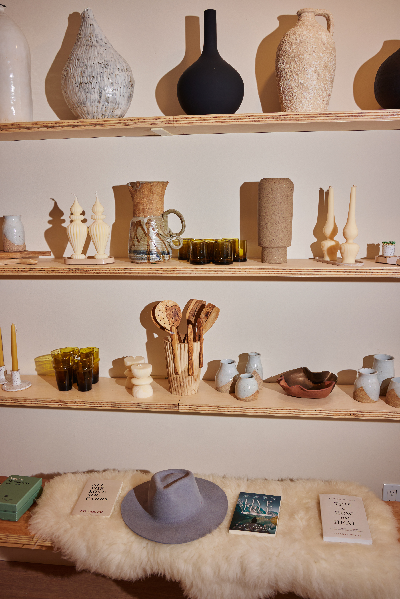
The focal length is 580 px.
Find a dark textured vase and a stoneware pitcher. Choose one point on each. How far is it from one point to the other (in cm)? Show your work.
Dark textured vase: pixel (210, 79), depth ~ 198.5 cm
Stoneware pitcher: pixel (306, 63), depth ~ 194.4 cm
Difference in the image plane ~ 32.4 cm
Depth difference = 198.5 - 194.4 = 4.1 cm
Total distance = sqrt(difference in the image plane**2 + depth difference**2) = sqrt(32.4**2 + 4.1**2) = 32.7 cm
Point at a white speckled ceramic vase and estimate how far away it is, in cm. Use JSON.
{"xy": [96, 75], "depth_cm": 202.6}
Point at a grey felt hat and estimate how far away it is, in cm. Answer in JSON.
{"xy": [174, 507], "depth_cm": 197.4}
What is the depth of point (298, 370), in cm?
229.8
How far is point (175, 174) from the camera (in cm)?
224.3
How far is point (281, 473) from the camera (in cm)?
238.6
